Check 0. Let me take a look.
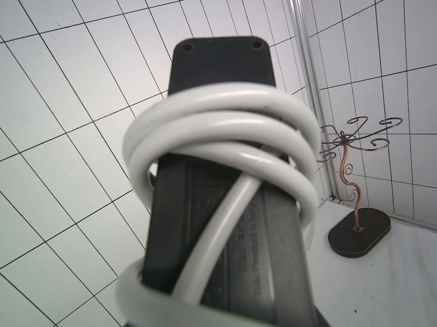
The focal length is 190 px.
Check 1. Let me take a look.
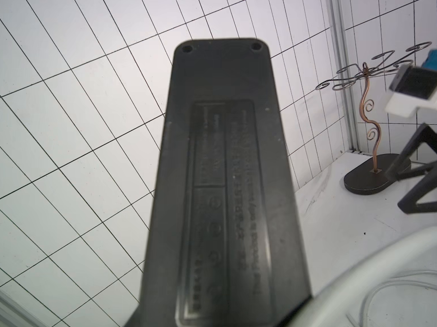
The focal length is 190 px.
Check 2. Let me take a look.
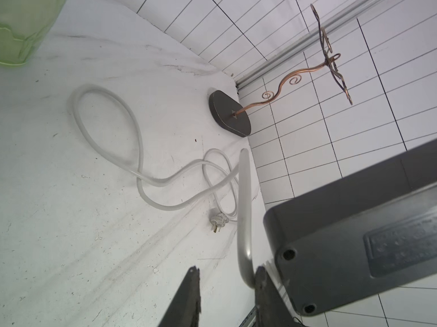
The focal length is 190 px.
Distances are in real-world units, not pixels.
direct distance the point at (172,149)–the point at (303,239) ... 36.7 cm
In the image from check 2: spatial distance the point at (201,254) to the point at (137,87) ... 34.7 cm
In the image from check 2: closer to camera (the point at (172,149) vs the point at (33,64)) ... the point at (33,64)
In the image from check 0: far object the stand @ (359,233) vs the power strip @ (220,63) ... the stand
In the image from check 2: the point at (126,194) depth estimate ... 31.2 cm
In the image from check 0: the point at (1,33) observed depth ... 33.1 cm
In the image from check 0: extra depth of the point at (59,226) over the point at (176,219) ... 33.2 cm
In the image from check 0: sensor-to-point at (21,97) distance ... 35.0 cm
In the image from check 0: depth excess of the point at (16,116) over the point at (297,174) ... 28.1 cm
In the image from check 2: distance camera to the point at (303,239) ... 8.4 cm
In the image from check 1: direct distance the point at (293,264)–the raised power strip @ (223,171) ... 3.7 cm
